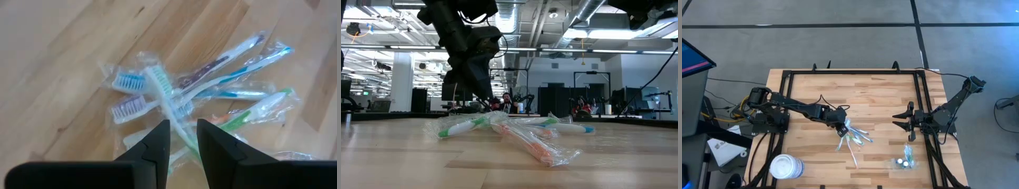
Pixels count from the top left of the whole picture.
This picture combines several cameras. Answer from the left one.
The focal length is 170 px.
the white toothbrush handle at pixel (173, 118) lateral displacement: Left: 0.6 centimetres
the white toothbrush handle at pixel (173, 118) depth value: 15.7 centimetres
